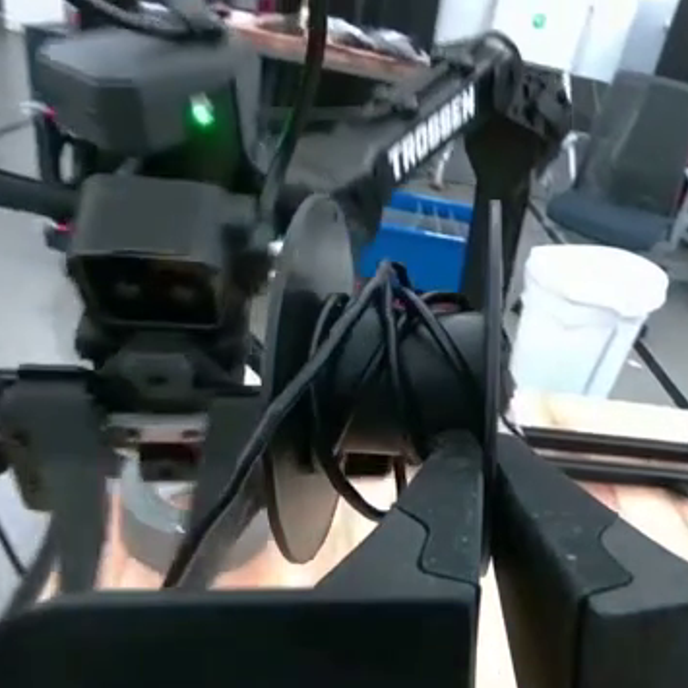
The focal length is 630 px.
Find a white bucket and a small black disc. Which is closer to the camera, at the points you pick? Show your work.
White bucket: at (597, 287), depth ≈ 183.5 cm
Small black disc: at (316, 252), depth ≈ 13.0 cm
Compare the depths: 13.0 < 183.5
Answer: small black disc
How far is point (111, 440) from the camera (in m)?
0.228
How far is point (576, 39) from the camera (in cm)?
456.7
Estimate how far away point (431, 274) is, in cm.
211.7
